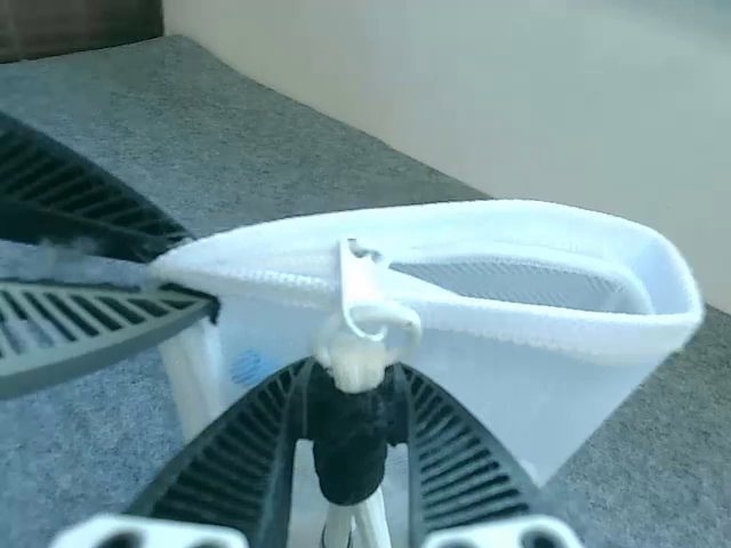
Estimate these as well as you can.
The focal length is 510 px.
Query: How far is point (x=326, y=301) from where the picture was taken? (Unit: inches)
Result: Around 5.0 in
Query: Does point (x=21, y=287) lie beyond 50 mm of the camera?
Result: Yes
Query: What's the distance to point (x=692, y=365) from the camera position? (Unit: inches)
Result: Around 15.8 in
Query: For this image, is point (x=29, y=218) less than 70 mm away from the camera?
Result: No
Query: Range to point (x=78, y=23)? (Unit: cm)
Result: Around 64.4 cm
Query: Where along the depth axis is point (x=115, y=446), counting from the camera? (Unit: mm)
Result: Around 277 mm
